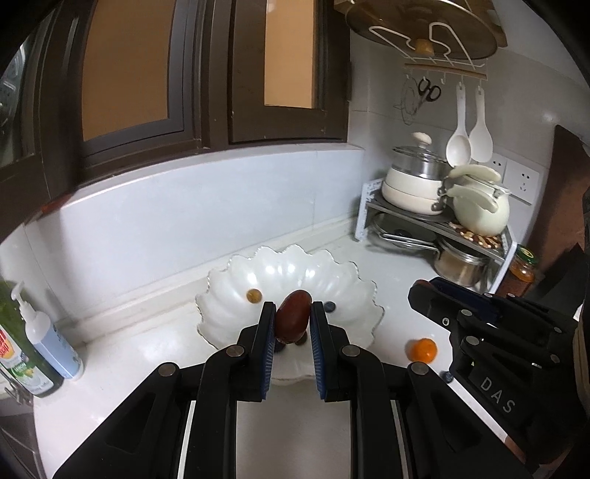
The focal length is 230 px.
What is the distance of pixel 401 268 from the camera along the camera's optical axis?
1.671 ft

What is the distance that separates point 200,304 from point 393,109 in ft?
2.27

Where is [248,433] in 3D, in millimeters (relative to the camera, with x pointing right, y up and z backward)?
(-54, -225, -208)

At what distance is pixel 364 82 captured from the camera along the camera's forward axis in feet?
1.51

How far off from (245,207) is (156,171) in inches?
7.08

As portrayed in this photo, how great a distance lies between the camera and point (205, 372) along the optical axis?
65mm

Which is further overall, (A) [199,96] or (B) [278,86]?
(B) [278,86]

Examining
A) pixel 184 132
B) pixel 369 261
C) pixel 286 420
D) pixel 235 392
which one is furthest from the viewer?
pixel 369 261

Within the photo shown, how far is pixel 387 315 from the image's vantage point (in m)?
0.38

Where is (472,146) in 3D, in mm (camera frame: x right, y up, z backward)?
(422, 243, -362)

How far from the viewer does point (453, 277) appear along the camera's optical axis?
17.32 inches

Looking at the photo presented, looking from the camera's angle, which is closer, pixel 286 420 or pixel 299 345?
pixel 286 420

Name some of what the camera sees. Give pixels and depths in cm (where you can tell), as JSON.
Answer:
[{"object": "orange-filled jar", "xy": [521, 268]}, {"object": "dark berry", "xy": [446, 377]}, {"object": "dark red oval fruit", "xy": [292, 323], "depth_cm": 11.0}, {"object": "white scalloped bowl", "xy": [342, 283], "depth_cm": 40.0}]

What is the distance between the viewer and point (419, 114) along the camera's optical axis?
0.44 metres

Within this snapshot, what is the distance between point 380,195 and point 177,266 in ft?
1.65

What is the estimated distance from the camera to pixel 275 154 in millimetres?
400

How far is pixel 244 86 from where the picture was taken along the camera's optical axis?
0.35 m

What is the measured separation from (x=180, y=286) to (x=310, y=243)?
317 mm
